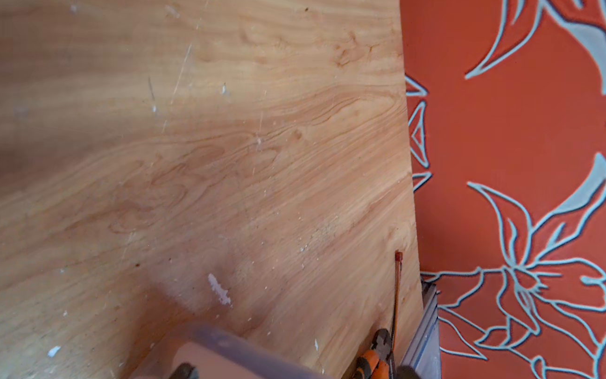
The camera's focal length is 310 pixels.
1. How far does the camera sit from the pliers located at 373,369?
36.0 centimeters or so.
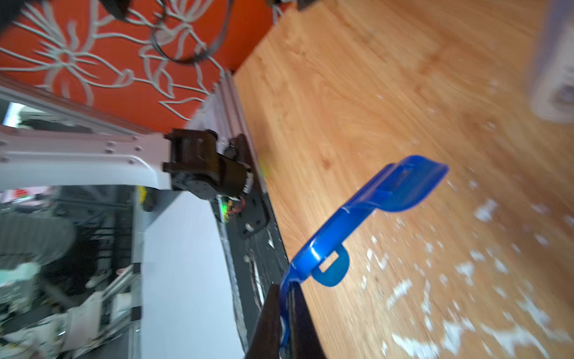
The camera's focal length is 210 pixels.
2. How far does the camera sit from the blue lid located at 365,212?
8.4 centimeters or so.
